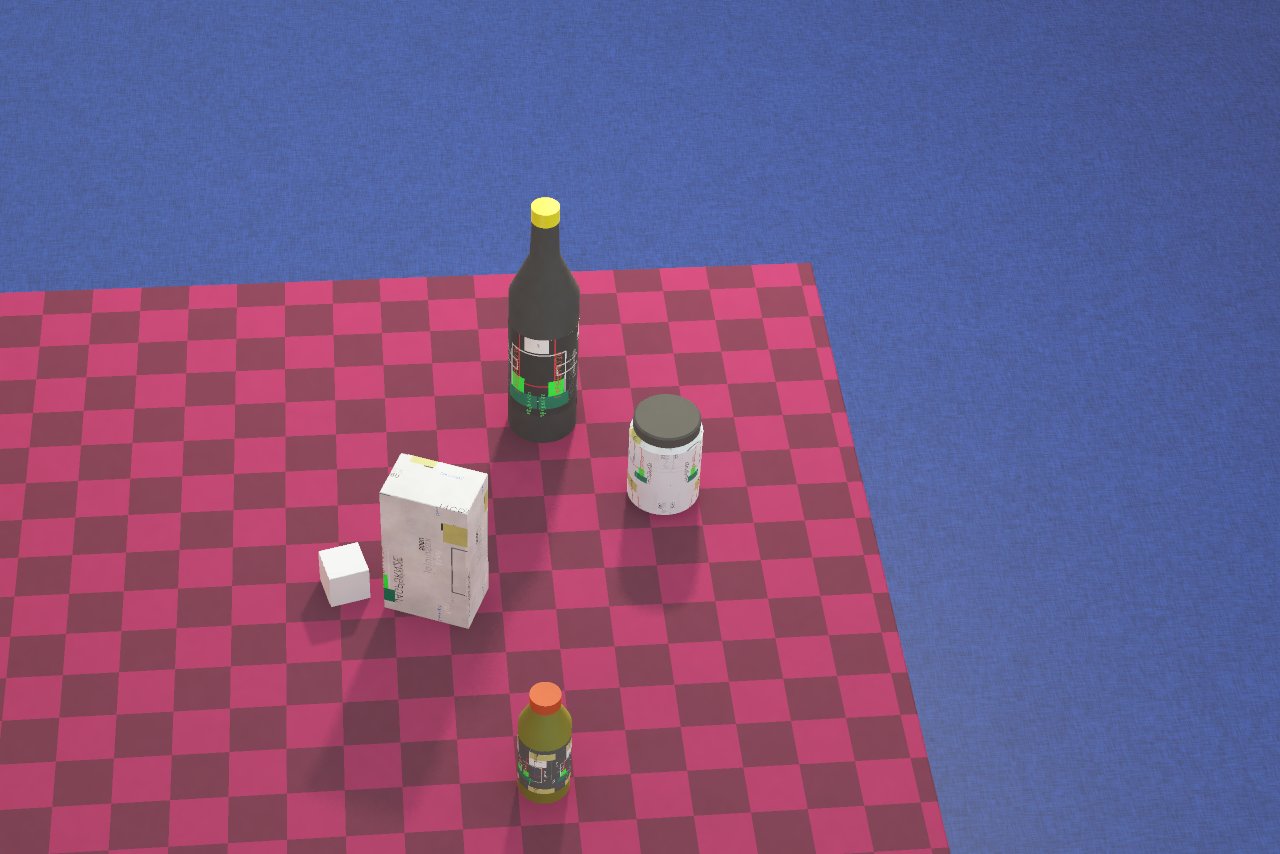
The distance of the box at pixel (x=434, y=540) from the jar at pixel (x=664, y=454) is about 0.28 m.
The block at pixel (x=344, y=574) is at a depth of 2.60 m.
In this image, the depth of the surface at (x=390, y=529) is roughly 2.55 m.
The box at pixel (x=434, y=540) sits 2.54 m from the camera.
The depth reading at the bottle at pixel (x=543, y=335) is 2.71 m.
